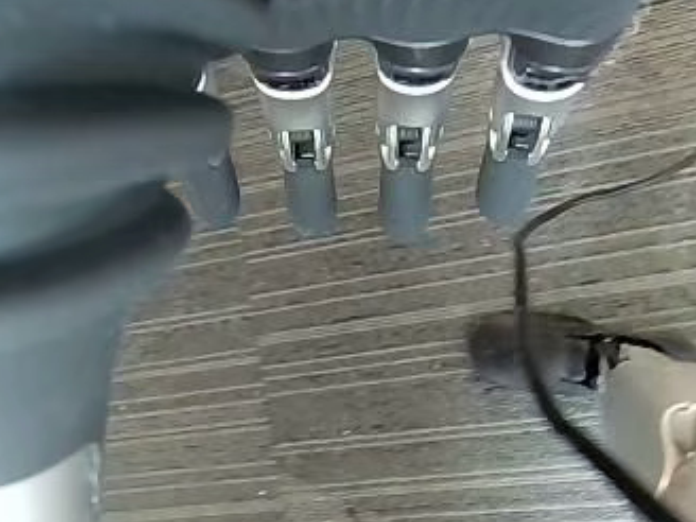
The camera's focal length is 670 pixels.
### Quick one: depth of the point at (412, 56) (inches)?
5.3 in

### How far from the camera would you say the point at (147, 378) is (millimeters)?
659 mm

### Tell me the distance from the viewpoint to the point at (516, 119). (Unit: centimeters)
15.9 cm

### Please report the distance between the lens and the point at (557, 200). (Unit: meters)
0.563 m

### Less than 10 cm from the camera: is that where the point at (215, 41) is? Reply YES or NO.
YES

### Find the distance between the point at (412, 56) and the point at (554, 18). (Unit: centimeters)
4.6 cm

